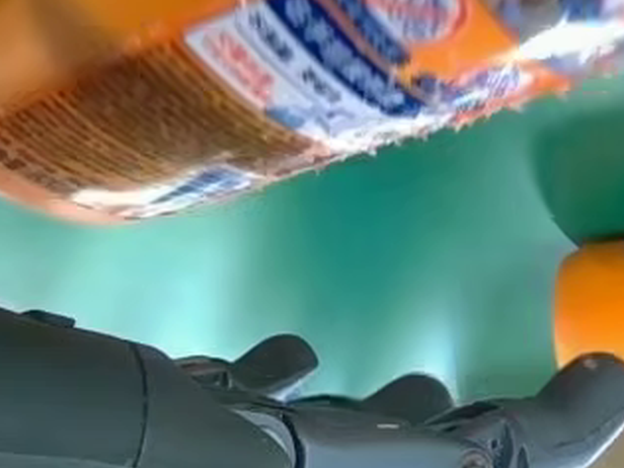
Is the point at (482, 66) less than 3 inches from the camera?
No
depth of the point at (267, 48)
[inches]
Estimated at 6.0 inches.
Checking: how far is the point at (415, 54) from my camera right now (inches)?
The point at (415, 54) sits about 5.6 inches away.
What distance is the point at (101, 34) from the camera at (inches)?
About 6.4 inches from the camera.
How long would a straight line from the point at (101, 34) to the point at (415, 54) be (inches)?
approx 2.4 inches
